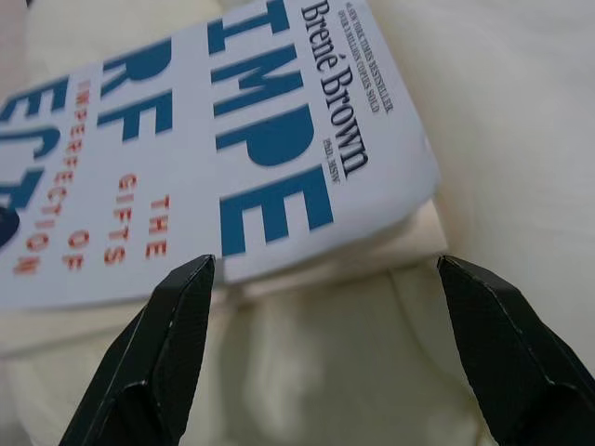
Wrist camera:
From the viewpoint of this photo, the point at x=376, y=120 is 13 cm away.
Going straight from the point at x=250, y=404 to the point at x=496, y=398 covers 10 cm.
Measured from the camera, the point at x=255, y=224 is 13 cm away.
